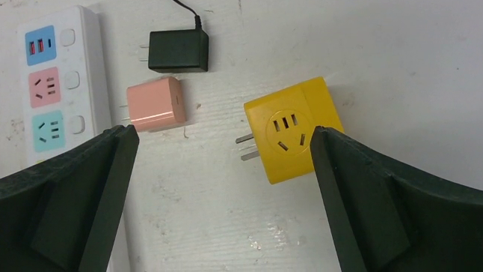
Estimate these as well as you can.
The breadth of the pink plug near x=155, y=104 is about 4.8 cm.
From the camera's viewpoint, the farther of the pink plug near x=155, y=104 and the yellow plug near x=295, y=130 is the pink plug.
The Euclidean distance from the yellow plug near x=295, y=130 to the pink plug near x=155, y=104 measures 12.5 cm.
